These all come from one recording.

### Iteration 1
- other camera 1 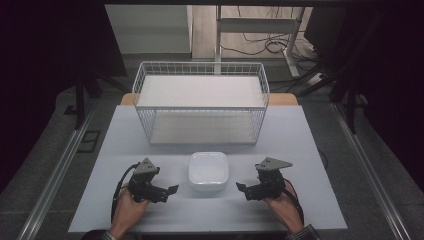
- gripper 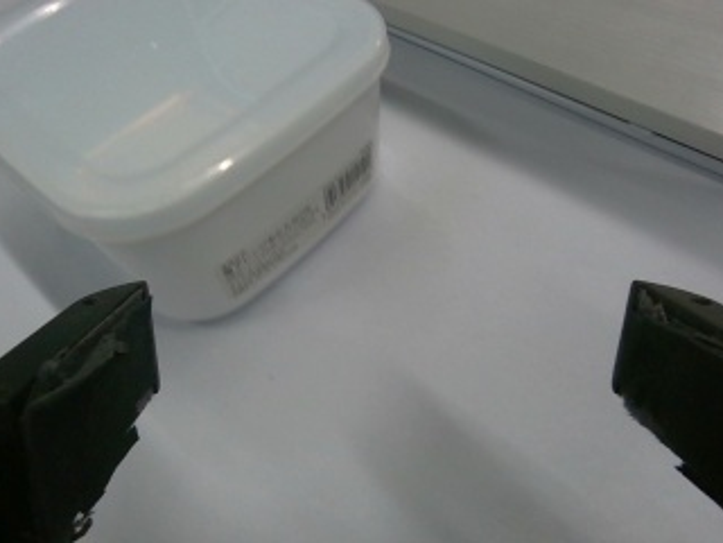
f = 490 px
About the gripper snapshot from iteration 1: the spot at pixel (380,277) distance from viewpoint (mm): 175

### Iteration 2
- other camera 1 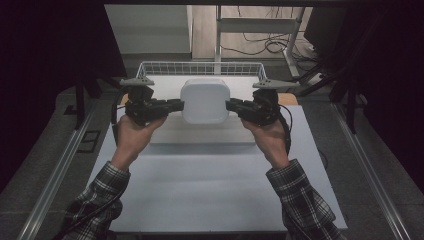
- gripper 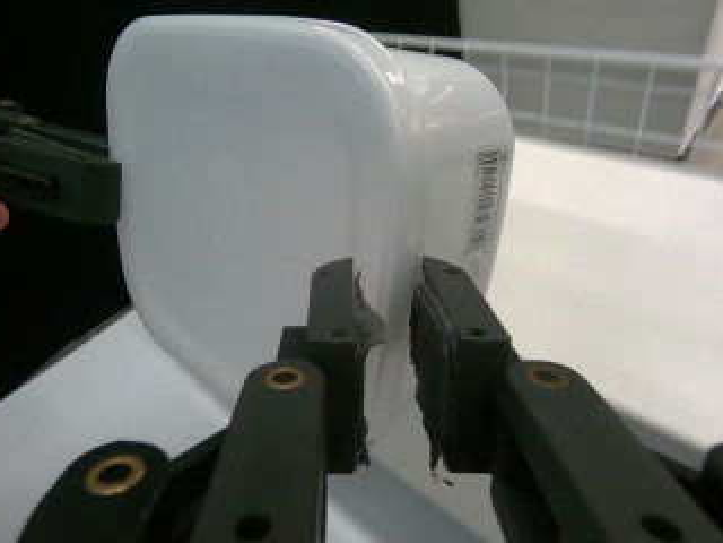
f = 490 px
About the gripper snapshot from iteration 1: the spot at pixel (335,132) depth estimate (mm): 148
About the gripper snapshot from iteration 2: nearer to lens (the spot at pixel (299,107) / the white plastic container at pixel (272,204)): spot at pixel (299,107)
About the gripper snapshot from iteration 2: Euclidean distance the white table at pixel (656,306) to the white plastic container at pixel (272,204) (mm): 148
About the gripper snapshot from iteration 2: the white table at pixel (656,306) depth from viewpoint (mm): 188
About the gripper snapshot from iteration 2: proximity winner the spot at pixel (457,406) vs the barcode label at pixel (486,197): spot at pixel (457,406)
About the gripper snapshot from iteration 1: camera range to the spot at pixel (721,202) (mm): 185
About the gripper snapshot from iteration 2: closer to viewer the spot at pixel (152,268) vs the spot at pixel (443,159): spot at pixel (443,159)
